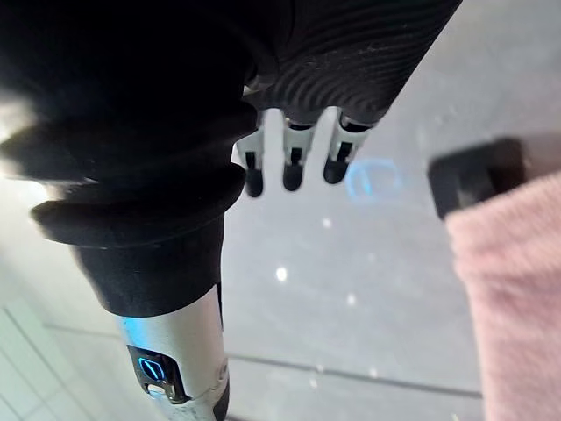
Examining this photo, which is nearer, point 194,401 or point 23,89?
point 23,89

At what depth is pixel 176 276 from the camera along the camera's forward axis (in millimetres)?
63

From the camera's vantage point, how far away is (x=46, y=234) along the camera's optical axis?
2.02 inches

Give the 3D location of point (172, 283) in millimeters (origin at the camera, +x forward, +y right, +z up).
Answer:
(63, -25, -16)

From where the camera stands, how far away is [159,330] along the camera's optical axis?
70mm

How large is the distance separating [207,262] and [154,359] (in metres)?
0.04

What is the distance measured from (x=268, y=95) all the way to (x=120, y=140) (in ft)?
0.15

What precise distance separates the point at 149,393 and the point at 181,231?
0.218 ft

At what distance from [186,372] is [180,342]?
0.048 feet

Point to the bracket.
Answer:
(474, 175)

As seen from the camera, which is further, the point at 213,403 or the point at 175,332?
the point at 213,403

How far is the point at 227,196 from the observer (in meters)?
0.06

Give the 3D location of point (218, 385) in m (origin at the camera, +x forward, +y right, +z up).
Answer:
(0.091, -0.020, -0.059)

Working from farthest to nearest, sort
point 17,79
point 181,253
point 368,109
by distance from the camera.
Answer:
point 368,109, point 181,253, point 17,79

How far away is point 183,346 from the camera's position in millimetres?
76

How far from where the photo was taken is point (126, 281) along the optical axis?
0.06m

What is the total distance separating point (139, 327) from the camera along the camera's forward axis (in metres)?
0.07

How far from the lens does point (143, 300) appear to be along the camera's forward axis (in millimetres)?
64
